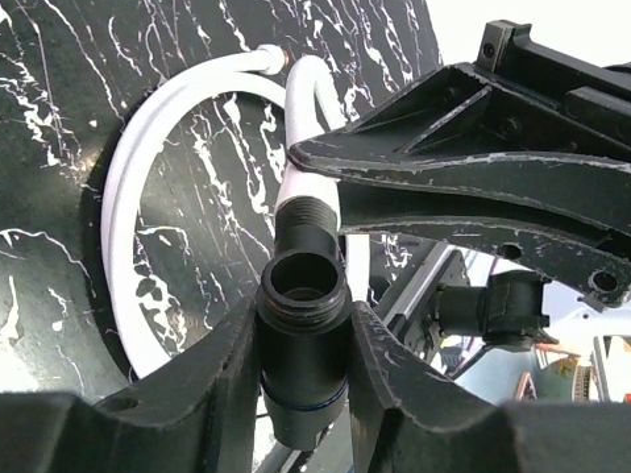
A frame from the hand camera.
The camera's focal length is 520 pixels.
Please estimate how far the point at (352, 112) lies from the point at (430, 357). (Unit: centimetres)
About 31.2 cm.
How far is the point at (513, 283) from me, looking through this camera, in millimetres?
About 577 mm.
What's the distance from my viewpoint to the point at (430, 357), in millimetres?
About 634 mm.
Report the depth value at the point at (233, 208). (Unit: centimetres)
About 41.0 cm.
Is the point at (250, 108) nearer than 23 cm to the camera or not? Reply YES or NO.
NO.
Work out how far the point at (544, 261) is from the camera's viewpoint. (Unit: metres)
About 0.183 m.
